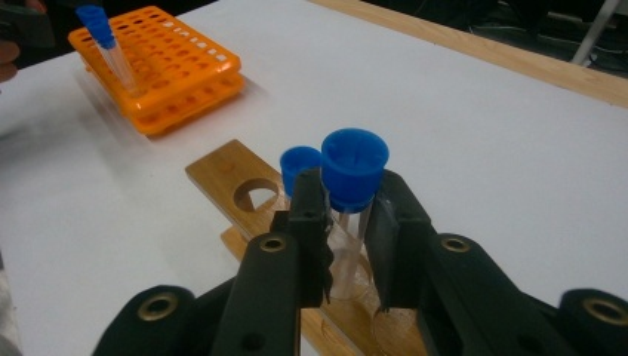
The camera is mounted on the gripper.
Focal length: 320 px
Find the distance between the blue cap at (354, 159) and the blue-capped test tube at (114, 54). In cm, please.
Roughly 28.9 centimetres.
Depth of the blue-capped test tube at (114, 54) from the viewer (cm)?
Roughly 27.5 centimetres.
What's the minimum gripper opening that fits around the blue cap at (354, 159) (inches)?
Roughly 0.5 inches.
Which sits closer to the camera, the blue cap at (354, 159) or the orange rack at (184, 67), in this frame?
The blue cap.
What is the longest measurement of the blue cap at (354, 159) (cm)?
Roughly 2.0 centimetres.
